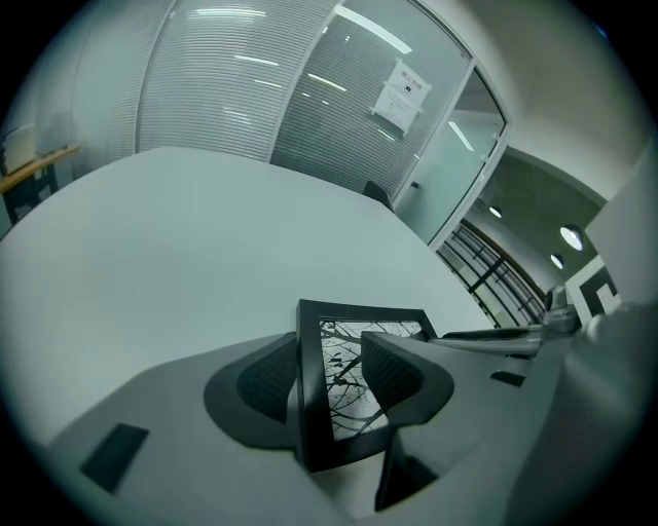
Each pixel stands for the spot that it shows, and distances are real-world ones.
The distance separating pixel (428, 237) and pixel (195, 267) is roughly 255.2 centimetres.
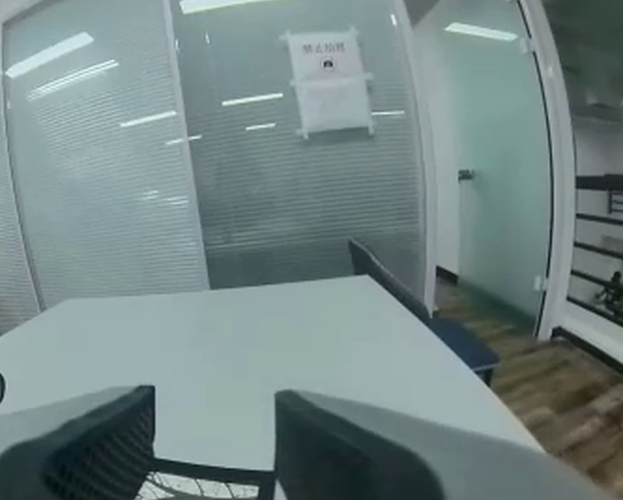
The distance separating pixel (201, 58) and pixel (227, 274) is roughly 108.8 centimetres.
